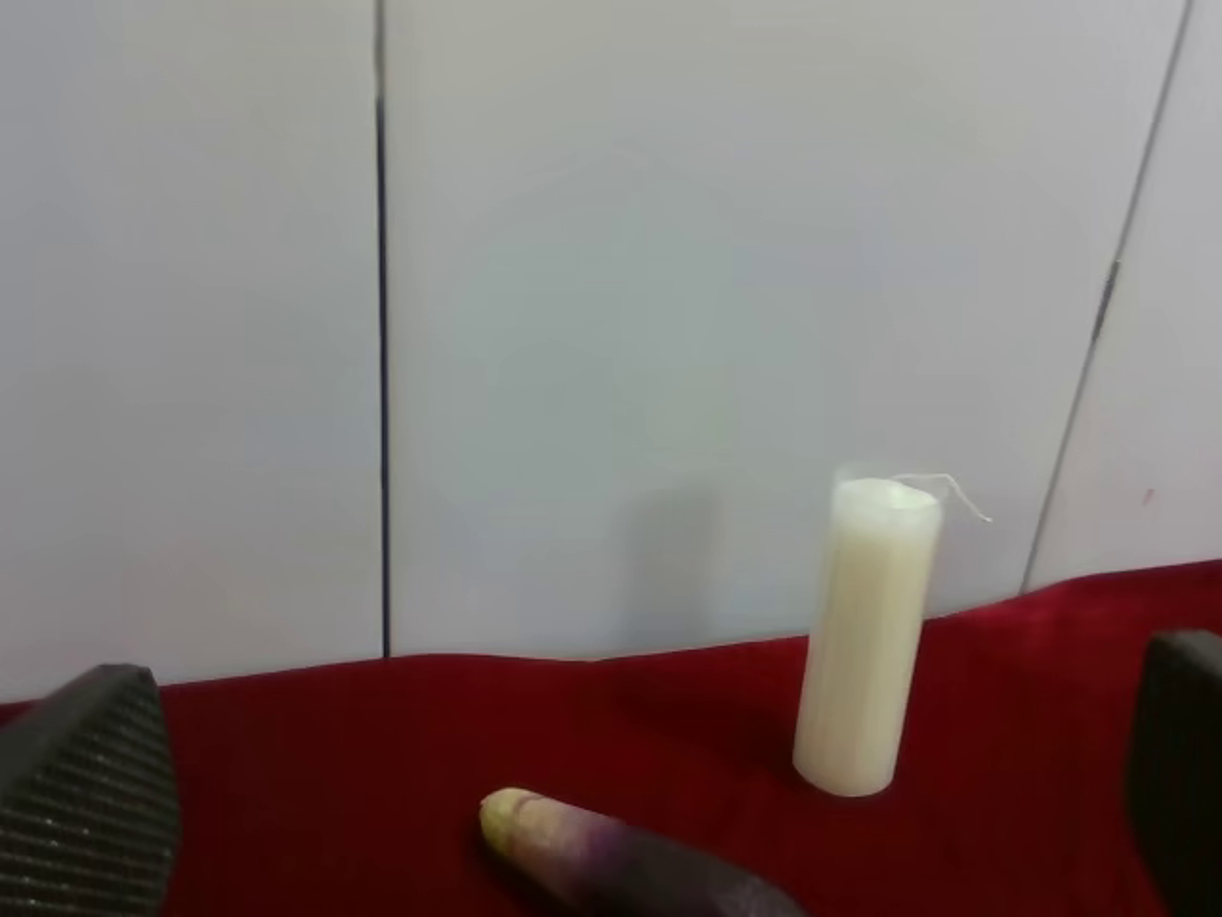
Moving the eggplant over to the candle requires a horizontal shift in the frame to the right.
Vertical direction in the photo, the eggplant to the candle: up.
